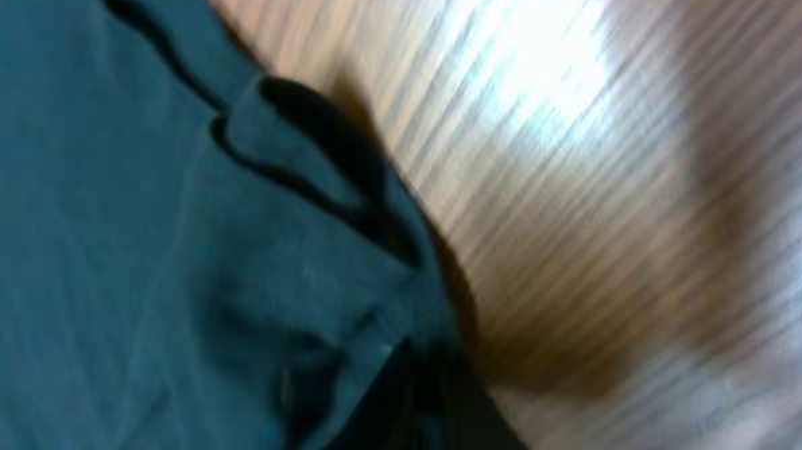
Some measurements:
What offset, measured in the gripper's frame, separates the fingertips from the fabric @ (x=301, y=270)?
Options: right by 2.9 cm, then up by 1.5 cm, then forward by 1.4 cm | left by 2.9 cm, then up by 1.5 cm, then forward by 1.4 cm
left by 2.9 cm, then up by 1.5 cm, then forward by 1.4 cm
